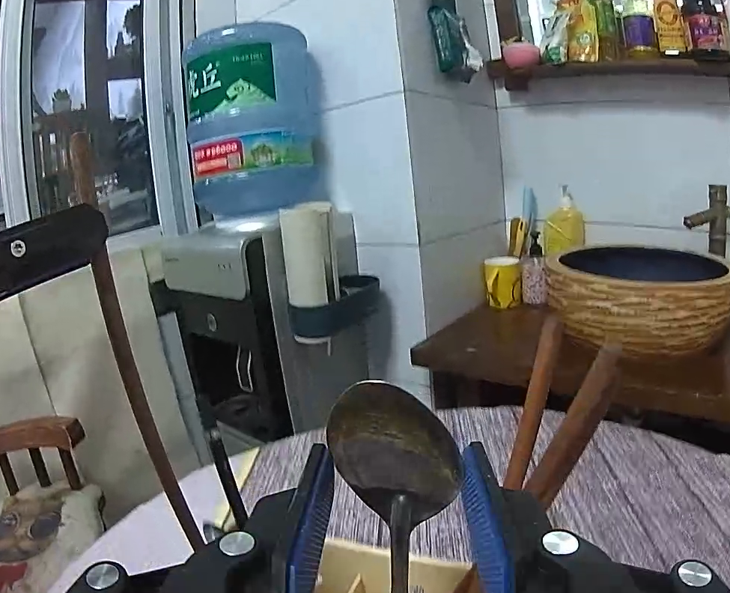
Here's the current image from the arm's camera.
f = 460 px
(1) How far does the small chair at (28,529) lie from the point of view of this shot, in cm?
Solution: 52.2 centimeters.
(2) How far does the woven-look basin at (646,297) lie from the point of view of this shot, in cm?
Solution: 57.6 centimeters.
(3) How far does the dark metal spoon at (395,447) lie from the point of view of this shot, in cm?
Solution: 11.7 centimeters.
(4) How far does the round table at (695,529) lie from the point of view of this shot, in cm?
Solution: 29.9 centimeters.
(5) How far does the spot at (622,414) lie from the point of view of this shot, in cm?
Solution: 60.6 centimeters.
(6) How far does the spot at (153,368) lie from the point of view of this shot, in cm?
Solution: 94.8 centimeters.
